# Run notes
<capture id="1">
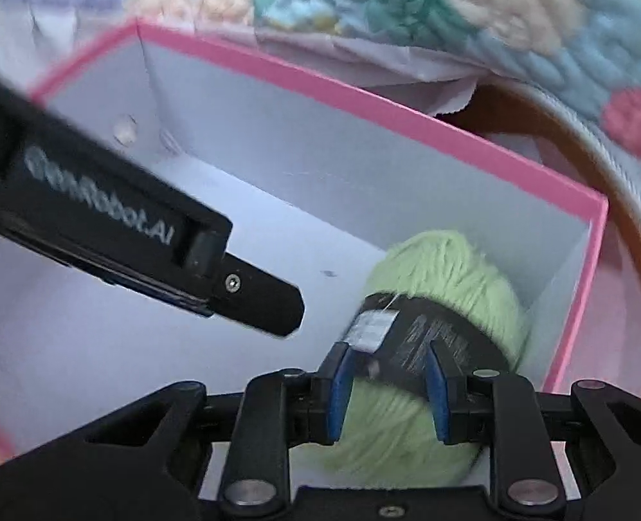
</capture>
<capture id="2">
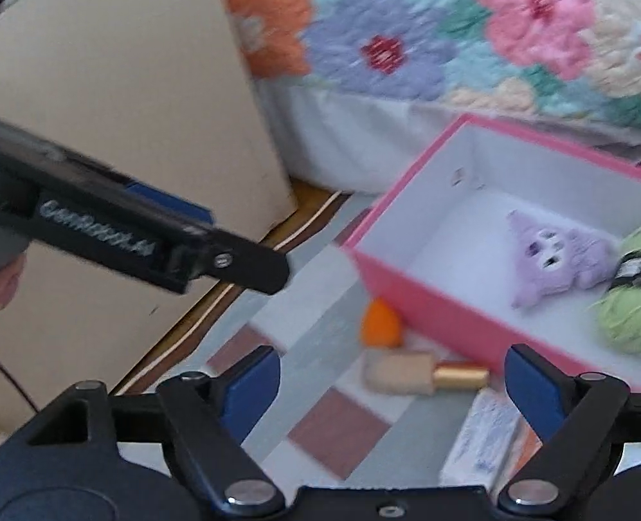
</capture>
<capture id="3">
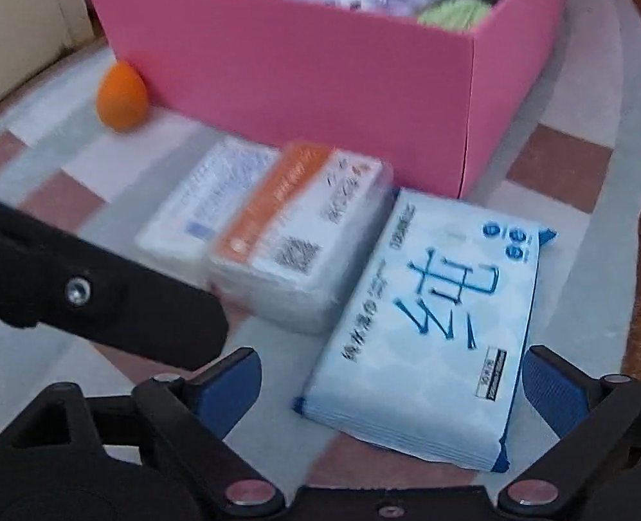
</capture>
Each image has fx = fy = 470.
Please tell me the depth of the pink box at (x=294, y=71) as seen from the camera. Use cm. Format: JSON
{"result_cm": 22.6}

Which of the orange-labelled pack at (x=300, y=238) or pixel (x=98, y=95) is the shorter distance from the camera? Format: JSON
{"result": "orange-labelled pack at (x=300, y=238)"}

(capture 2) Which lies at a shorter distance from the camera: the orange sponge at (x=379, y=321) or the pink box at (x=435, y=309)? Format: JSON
{"result": "pink box"}

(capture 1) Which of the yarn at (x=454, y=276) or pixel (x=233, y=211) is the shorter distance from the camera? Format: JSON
{"result": "yarn at (x=454, y=276)"}

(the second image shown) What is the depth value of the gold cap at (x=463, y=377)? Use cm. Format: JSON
{"result_cm": 39.0}

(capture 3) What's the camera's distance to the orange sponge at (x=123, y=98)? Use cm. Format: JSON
{"result_cm": 30.3}

